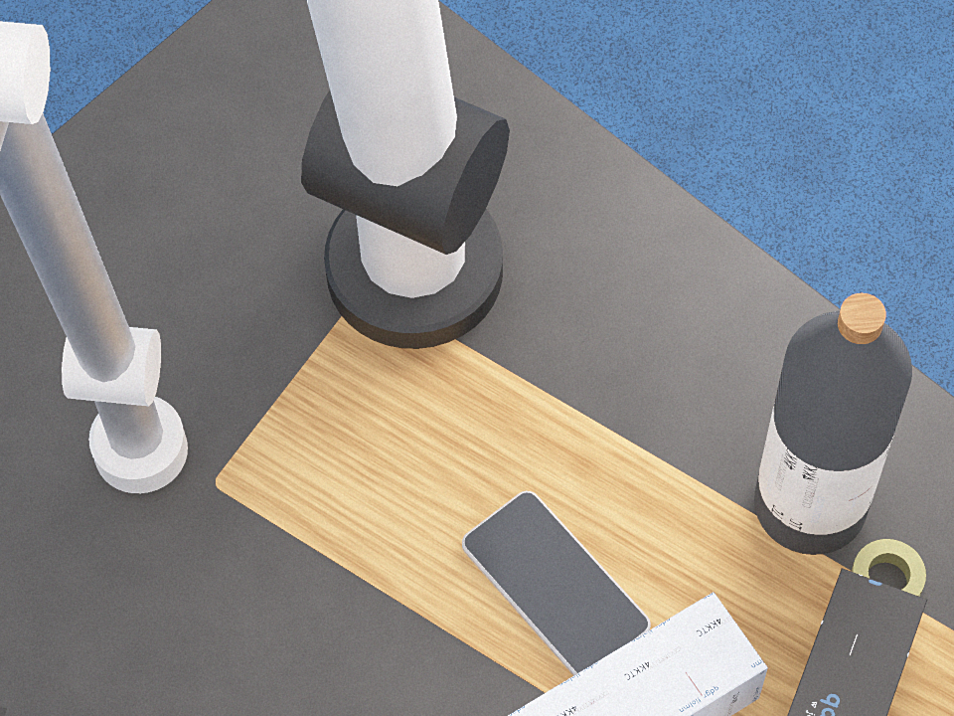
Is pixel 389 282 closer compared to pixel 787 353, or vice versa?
pixel 787 353

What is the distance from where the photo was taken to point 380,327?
1881 millimetres

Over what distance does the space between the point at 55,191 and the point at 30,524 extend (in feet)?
1.54

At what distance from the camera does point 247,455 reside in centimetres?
186.6

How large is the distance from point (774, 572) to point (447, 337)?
0.32 metres

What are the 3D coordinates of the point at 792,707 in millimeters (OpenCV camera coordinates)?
(224, 248, 1682)

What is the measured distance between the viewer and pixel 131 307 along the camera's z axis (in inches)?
75.92

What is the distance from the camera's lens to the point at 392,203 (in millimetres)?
1738

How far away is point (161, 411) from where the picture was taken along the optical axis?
1846mm

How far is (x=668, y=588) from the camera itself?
1810 mm

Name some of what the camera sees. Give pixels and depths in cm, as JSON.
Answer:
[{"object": "bottle", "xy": [832, 427], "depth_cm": 162.2}]

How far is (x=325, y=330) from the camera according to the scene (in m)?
1.92

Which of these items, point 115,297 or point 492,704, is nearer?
point 115,297

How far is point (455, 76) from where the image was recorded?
202.7cm

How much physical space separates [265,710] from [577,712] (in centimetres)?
24.3

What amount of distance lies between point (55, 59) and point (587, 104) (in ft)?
2.23

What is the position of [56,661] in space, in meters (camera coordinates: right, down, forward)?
(-0.318, 0.229, 1.791)

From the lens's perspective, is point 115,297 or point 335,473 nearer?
point 115,297
